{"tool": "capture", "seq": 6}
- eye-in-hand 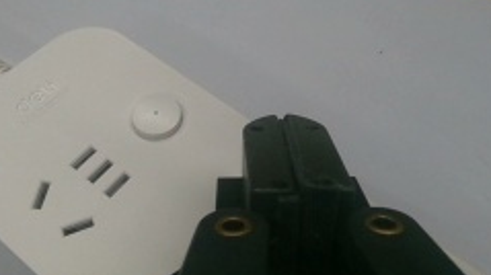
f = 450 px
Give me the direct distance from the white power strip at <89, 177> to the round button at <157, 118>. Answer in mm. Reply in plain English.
The direct distance between the white power strip at <89, 177> and the round button at <157, 118> works out to 25 millimetres.
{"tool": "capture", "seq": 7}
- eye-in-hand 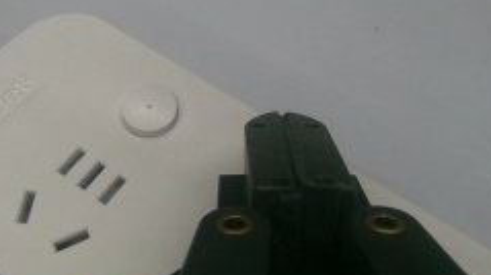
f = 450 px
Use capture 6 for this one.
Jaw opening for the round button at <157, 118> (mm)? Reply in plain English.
A grasp on the round button at <157, 118> requires a jaw opening of about 15 millimetres.
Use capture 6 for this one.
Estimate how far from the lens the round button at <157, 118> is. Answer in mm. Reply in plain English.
The depth of the round button at <157, 118> is 127 millimetres.
